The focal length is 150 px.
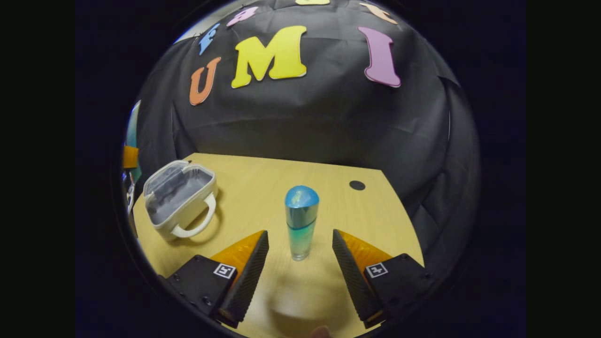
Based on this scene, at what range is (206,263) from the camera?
0.228 ft

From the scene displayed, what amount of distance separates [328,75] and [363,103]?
179 mm

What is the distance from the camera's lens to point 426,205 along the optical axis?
0.624 metres

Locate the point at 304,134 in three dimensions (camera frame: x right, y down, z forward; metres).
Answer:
(0.024, -0.229, 0.607)

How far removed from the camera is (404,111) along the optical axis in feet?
1.437

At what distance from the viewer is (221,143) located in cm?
67.5

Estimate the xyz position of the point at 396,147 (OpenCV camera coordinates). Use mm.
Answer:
(412, -170, 535)

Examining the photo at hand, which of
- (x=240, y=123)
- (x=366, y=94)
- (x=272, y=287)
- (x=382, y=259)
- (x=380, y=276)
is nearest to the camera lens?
(x=380, y=276)

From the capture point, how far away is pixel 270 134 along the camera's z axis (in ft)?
2.085

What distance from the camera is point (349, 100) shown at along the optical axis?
478 millimetres

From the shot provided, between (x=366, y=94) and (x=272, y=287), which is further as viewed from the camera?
(x=366, y=94)

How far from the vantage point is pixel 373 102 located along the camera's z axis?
0.458m

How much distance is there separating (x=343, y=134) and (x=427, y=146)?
397 mm

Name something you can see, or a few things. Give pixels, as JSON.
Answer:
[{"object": "bottle", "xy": [300, 225]}]

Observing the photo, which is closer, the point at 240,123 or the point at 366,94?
the point at 366,94

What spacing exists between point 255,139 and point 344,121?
1.296ft

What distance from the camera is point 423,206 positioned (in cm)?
64.1

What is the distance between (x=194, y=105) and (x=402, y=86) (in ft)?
3.092
